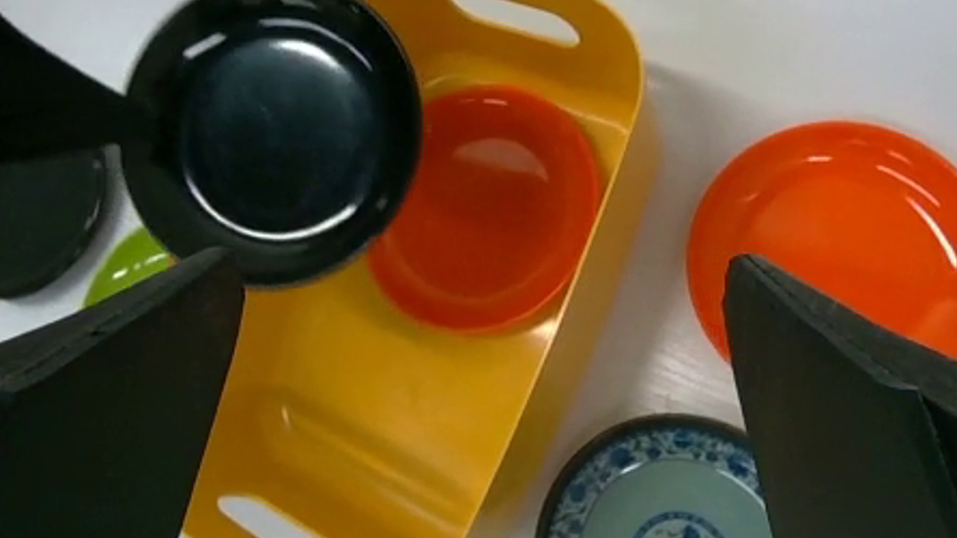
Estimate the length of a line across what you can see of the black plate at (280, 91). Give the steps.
True size ~ 14.2 cm
Edge pixels: (133, 71), (409, 181)
Size in the image = sqrt((409 - 133)**2 + (181 - 71)**2) = 297 px
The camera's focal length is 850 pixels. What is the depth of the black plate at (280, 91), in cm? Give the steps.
Distance from the camera = focal length * true size / size in the image = 850 * 14.2 / 297 = 40.6 cm
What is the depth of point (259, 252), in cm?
38.5
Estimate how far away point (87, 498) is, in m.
0.10
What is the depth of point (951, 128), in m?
0.44
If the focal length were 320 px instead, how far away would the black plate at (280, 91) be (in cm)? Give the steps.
Distance from the camera = focal length * true size / size in the image = 320 * 14.2 / 297 = 15.3 cm
